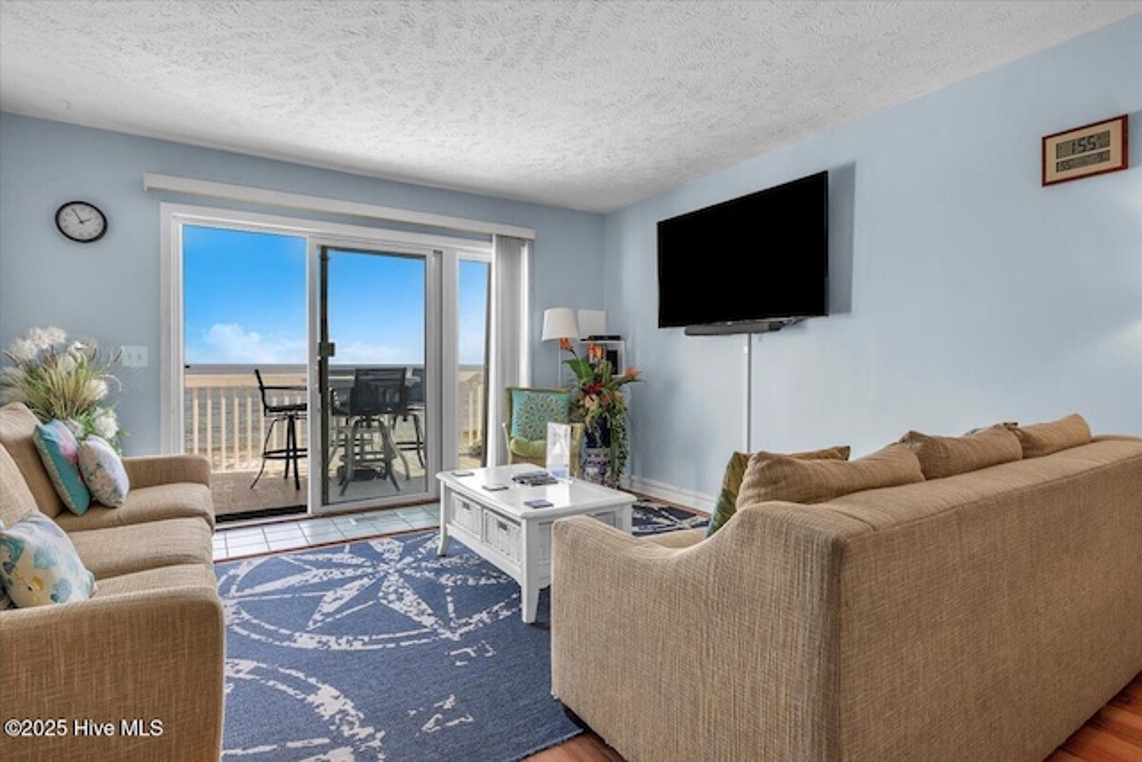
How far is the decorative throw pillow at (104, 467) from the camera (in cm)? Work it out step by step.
Edges: (86, 437), (121, 506)
Actual span ≈ 31.4 cm
Span in pixels = √((121 − 86)² + (506 − 437)²) = 77 px
Focal length ≈ 590 px
Distance = focal length × actual span / span in pixels = 590 × 31.4 / 77 = 240.6 cm
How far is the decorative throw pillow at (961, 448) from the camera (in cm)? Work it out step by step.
Edges: (900, 442), (1016, 434)
Actual span ≈ 29.8 cm
Span in pixels = √((1016 − 900)² + (442 − 434)²) = 116 px
Distance = focal length × actual span / span in pixels = 590 × 29.8 / 116 = 151.6 cm
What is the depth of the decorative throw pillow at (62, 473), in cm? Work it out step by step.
Edges: (46, 422), (84, 514)
Actual span ≈ 38.7 cm
Span in pixels = √((84 − 46)² + (514 − 422)²) = 100 px
Distance = focal length × actual span / span in pixels = 590 × 38.7 / 100 = 228.3 cm
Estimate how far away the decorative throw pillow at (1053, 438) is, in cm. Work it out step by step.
Edges: (1020, 443), (1090, 427)
Actual span ≈ 22.4 cm
Span in pixels = √((1090 − 1020)² + (443 − 427)²) = 72 px
Distance = focal length × actual span / span in pixels = 590 × 22.4 / 72 = 183.6 cm
